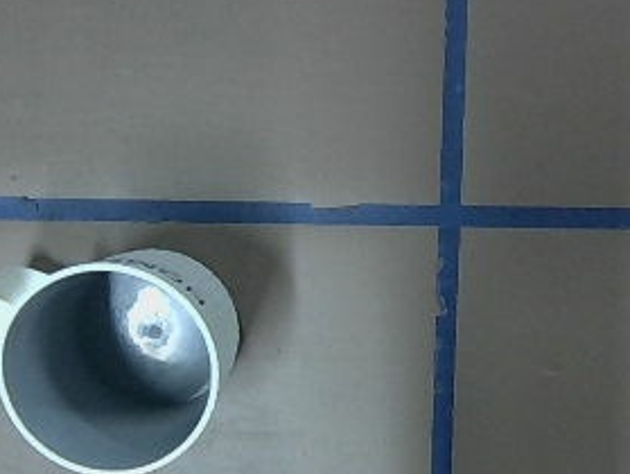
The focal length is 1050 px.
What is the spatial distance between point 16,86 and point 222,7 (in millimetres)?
98

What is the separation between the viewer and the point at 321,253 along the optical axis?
1.598 ft

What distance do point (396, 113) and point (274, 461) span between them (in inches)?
6.81

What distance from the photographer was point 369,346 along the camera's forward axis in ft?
1.605

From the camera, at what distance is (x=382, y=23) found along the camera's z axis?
0.478 metres

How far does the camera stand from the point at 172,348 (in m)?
0.494

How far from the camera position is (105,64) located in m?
0.485

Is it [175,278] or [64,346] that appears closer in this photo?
[175,278]

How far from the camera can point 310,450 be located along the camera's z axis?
0.494 m

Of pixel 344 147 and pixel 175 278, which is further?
pixel 344 147

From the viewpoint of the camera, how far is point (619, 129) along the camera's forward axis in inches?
18.77

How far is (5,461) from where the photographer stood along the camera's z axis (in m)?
0.501

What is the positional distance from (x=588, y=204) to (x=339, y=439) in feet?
0.526

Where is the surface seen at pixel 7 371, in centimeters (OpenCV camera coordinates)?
(-11.6, 5.1, 40.4)

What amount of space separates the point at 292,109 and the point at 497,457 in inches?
7.45

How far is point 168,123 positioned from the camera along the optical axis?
0.486 meters

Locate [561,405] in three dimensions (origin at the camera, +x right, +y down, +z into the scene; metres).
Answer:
(0.117, 0.080, 0.487)

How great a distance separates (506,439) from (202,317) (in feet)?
0.565

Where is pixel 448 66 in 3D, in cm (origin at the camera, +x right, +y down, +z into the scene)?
(6.0, -7.6, 47.8)

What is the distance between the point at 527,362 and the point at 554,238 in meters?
0.060
